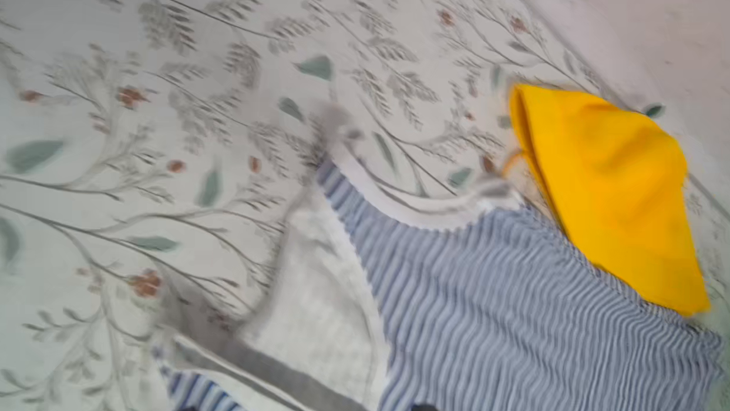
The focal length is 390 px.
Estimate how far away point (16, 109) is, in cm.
21.6
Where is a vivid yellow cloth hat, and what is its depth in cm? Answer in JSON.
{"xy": [605, 160], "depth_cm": 37.7}
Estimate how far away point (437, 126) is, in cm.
33.0
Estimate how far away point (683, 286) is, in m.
0.418
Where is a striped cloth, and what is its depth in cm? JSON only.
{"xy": [565, 376], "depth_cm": 35.4}
